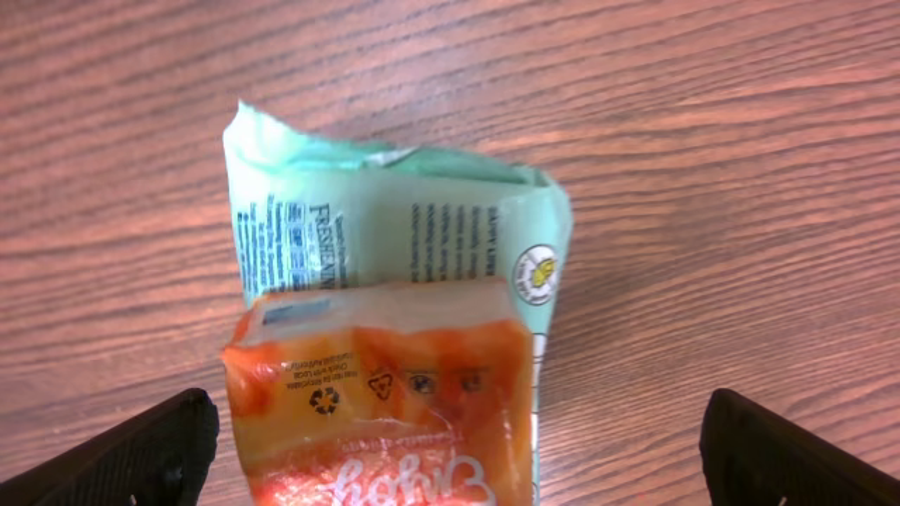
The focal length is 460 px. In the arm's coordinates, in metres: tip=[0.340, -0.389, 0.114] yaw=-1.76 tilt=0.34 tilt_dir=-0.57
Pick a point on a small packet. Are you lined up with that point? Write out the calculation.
Small packet: pixel (380, 371)
Where the gripper would land: (447, 416)
Offset right in the picture ≈ -0.013 m
Offset up in the picture ≈ 0.016 m
Picture right, in the arm's axes = (cos(yaw), sin(yaw)) = (cos(-1.76), sin(-1.76)) = (-0.188, -0.982)
Picture up, in the arm's axes = (-sin(yaw), cos(yaw)) = (0.982, -0.188)
Move = offset right × picture right + offset up × picture up = -0.013 × (-0.188, -0.982) + 0.016 × (0.982, -0.188) = (0.018, 0.010) m
Goal = tip + move = (0.340, -0.389) + (0.018, 0.010) = (0.358, -0.379) m
Length of the move = √(0.018² + 0.010²) = 0.021 m
Lined up (within 0.02 m)? 0.021 ≥ 0.02, so no
